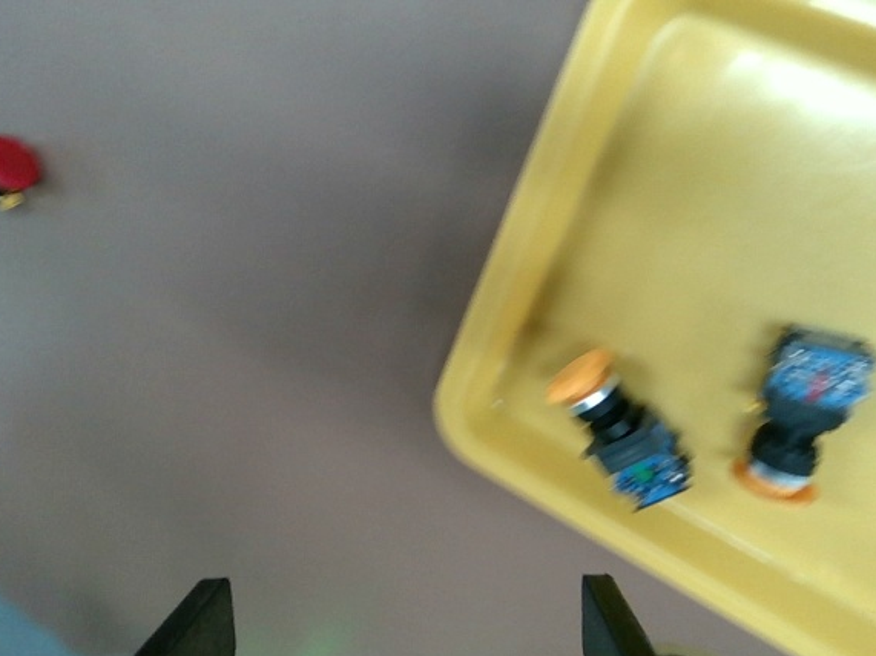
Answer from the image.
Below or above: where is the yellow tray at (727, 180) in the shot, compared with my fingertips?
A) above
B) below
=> A) above
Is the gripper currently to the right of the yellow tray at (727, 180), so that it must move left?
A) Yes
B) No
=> B) No
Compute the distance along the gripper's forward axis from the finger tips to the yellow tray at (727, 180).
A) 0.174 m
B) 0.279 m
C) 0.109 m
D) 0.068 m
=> C) 0.109 m
